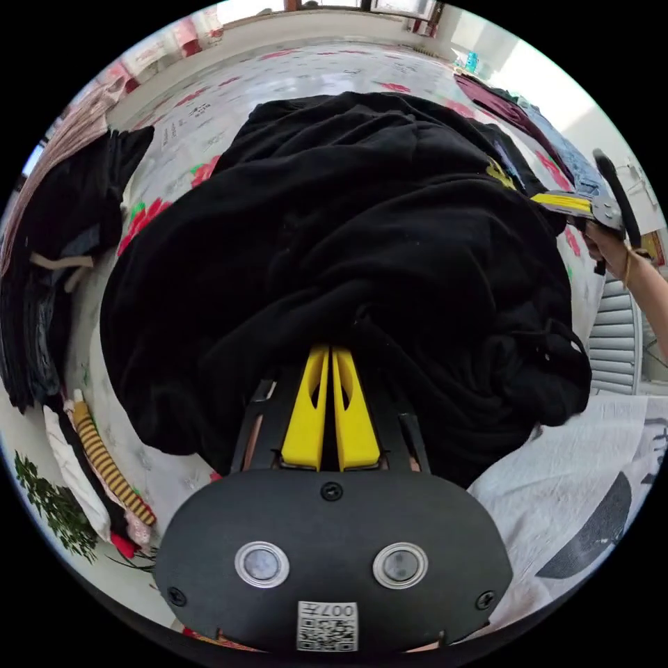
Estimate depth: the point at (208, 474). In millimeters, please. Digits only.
166
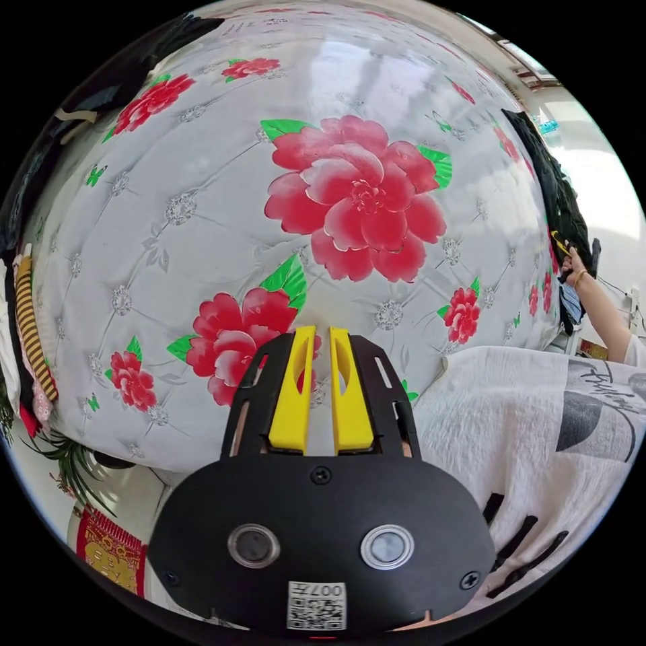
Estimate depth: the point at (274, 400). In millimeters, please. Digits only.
74
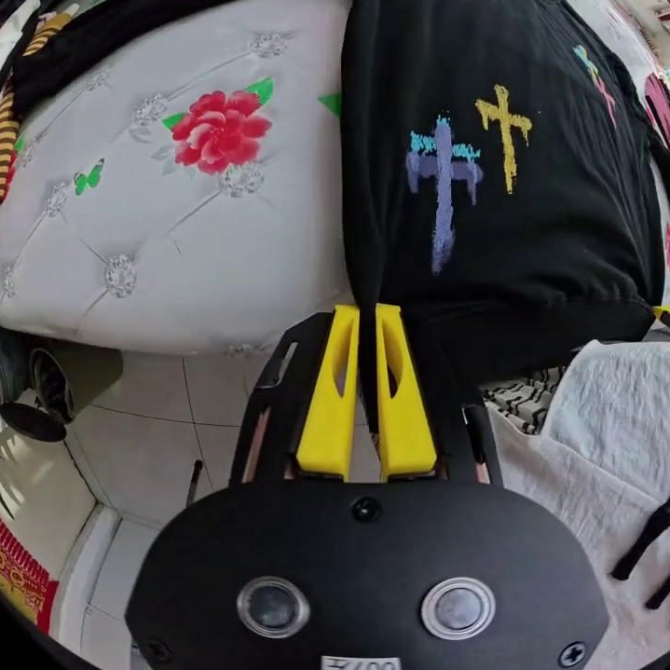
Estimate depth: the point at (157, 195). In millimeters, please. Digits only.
146
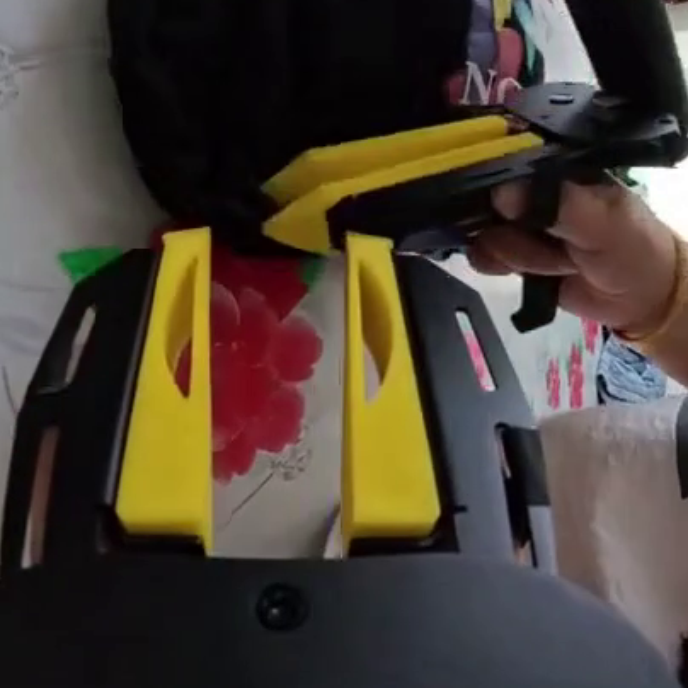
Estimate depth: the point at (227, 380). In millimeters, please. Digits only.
210
